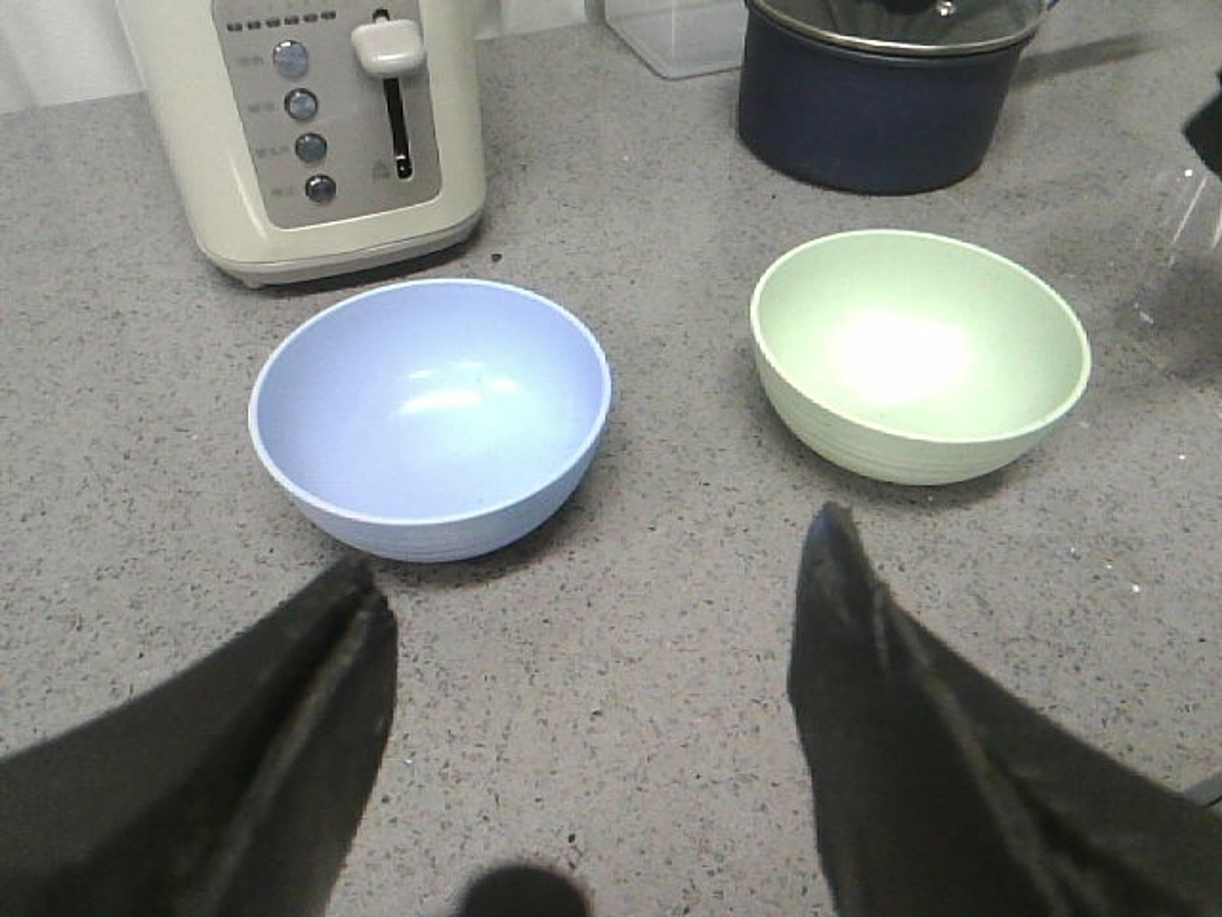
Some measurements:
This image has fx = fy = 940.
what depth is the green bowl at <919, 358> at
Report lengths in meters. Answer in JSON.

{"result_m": 0.439}

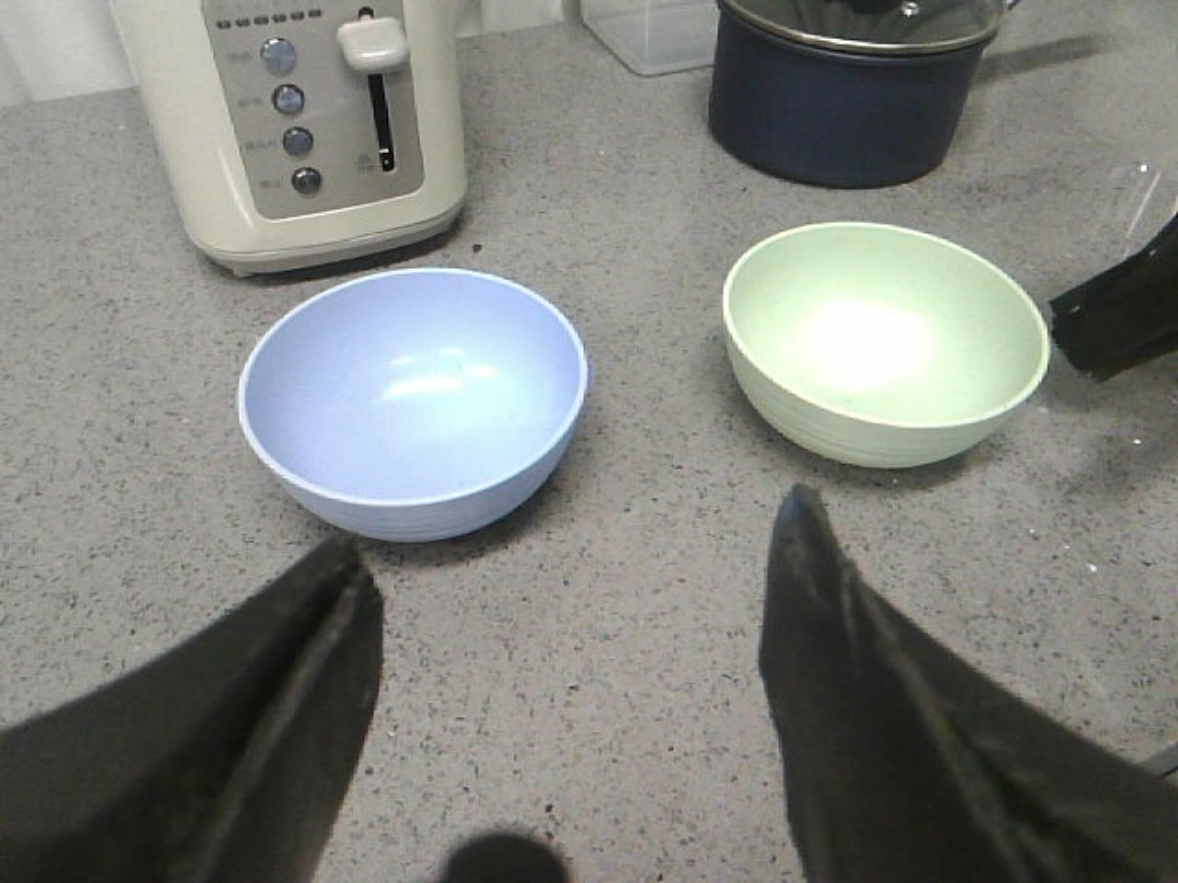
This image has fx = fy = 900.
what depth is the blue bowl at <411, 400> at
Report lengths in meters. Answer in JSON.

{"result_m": 0.403}

